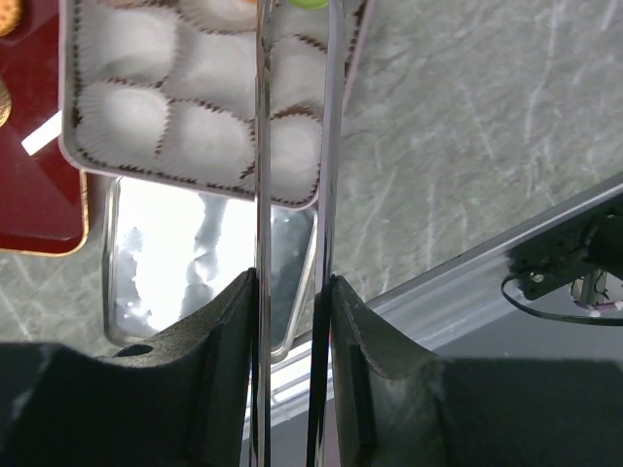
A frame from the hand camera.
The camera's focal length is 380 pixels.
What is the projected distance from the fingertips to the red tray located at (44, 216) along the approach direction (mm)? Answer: Close to 134 mm.
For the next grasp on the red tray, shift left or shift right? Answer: I'm going with left.
